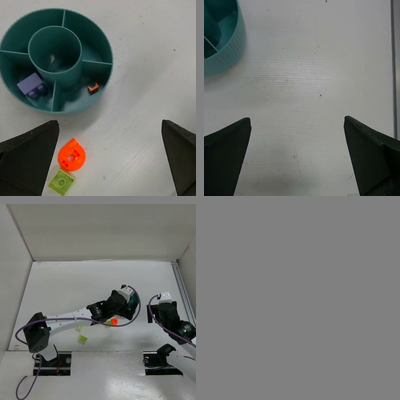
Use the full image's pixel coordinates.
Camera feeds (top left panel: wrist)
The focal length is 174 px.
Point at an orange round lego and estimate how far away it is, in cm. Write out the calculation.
Pixel: (72, 155)
Edge pixels: (61, 167), (82, 147)
Apparent size = sqrt((82 - 61)**2 + (167 - 147)**2) = 29 px
True size ~ 4.8 cm
Distance from the camera = focal length * true size / apparent size = 174 * 4.8 / 29 = 28.8 cm
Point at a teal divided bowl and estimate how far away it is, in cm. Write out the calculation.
Pixel: (104, 41)
Edge pixels: (34, 107), (75, 12)
Apparent size = sqrt((75 - 34)**2 + (107 - 12)**2) = 103 px
True size ~ 15.9 cm
Distance from the camera = focal length * true size / apparent size = 174 * 15.9 / 103 = 26.9 cm
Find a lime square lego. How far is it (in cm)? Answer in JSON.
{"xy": [61, 183], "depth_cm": 27.5}
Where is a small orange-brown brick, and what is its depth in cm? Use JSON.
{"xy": [93, 88], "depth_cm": 28.3}
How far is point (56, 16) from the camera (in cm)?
25.0
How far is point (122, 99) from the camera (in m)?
0.335
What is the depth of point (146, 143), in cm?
32.9
